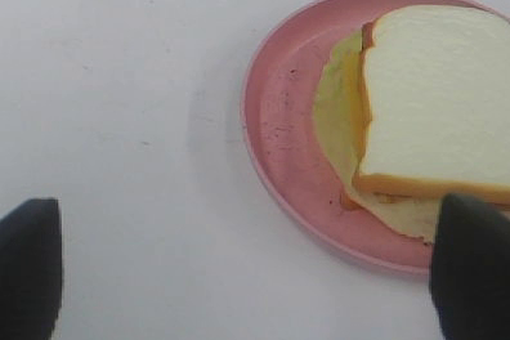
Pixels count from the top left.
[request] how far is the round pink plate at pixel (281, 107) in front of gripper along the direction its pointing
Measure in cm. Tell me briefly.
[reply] Roughly 29.3 cm ahead of the tips.
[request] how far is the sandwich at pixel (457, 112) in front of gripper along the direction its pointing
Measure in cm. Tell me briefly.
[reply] Roughly 23.1 cm ahead of the tips.
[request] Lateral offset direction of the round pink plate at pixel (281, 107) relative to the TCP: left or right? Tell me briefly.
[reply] I'd say right.
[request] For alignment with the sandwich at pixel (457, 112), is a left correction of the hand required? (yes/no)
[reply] no
